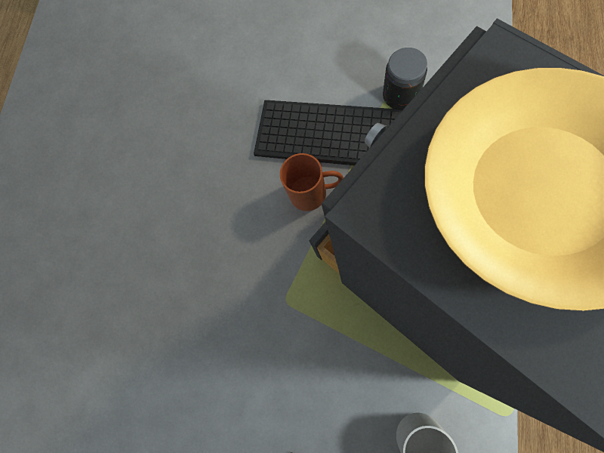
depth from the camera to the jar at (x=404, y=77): 718 millimeters
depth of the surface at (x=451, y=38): 845 millimeters
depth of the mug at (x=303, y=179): 801 millimeters
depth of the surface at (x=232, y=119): 863 millimeters
